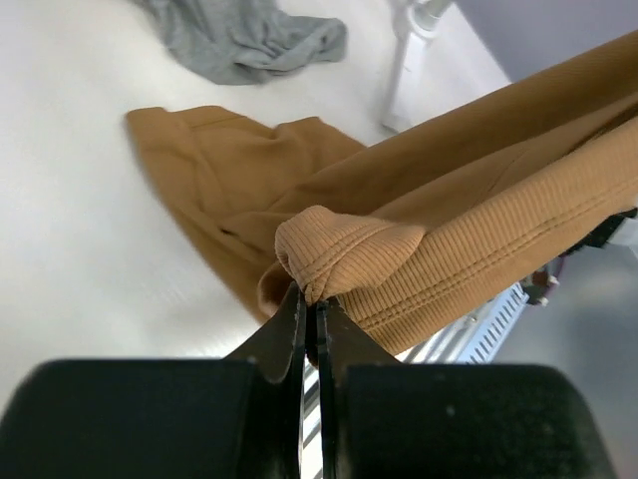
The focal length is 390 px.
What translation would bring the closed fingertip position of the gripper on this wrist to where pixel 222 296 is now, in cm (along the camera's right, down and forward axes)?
(-8.2, 2.7, 18.6)

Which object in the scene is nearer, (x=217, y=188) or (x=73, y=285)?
(x=73, y=285)

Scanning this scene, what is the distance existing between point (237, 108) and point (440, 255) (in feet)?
1.024

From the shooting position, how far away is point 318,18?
44.1 cm

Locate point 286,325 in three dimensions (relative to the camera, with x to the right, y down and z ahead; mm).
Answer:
(-9, 21, 99)

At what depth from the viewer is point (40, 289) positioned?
0.277 metres

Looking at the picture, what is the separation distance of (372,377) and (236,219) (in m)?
0.305

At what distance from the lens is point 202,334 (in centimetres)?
32.0

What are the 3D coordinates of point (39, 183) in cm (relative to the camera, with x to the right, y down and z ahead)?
(-21.5, -4.6, 29.3)

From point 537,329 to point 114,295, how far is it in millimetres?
498

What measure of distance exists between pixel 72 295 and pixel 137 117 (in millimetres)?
152

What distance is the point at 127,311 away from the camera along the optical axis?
299 mm

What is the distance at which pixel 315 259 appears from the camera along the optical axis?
4.75 inches

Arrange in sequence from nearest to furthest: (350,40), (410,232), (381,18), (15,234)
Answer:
(410,232) → (15,234) → (350,40) → (381,18)

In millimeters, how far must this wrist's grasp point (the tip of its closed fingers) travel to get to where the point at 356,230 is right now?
35

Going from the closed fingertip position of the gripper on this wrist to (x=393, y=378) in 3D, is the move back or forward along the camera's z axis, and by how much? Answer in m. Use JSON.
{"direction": "back", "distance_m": 0.116}

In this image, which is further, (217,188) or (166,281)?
(217,188)

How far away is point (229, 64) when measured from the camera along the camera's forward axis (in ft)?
1.240

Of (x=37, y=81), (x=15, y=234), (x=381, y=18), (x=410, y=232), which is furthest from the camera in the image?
(x=381, y=18)

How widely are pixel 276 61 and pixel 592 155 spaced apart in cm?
32.2

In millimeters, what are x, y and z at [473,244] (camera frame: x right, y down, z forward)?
(54, 1, 137)

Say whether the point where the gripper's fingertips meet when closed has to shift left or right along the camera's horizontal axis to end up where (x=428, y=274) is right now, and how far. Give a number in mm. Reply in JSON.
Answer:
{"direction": "right", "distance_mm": 39}

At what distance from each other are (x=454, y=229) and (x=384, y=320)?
40 millimetres

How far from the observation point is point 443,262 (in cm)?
13.6

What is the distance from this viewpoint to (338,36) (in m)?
0.434

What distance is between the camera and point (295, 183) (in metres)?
0.367
